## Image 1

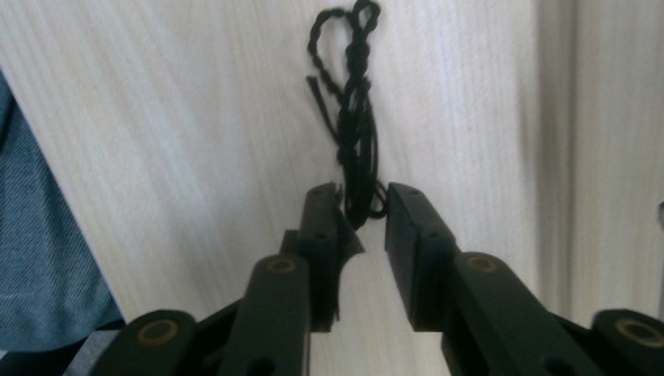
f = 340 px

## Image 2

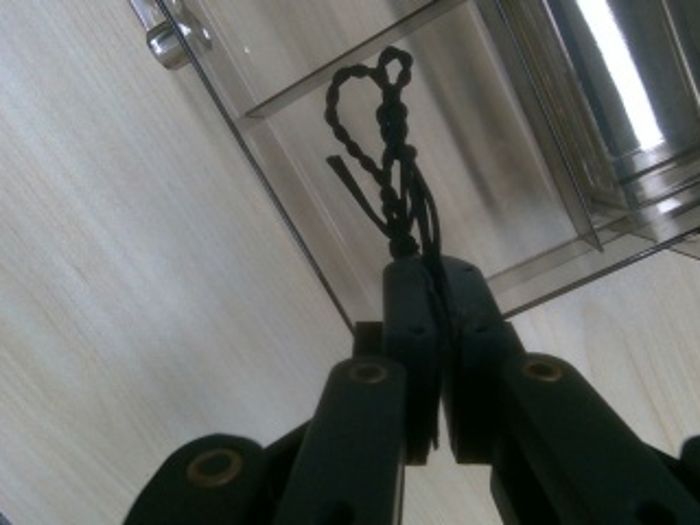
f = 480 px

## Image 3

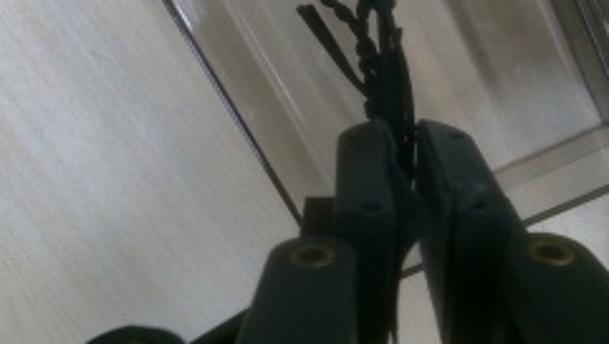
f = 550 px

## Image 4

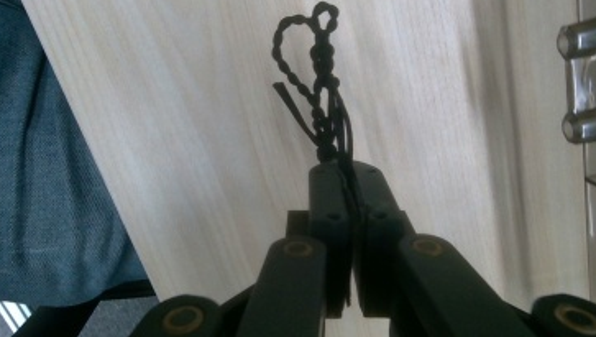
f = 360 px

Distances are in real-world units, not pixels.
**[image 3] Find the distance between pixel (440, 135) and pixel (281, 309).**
0.052 m

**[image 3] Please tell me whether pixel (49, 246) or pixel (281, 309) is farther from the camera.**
Pixel (49, 246)

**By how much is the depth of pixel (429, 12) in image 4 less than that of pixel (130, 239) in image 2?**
0.042 m

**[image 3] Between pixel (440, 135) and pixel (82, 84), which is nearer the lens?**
Pixel (440, 135)

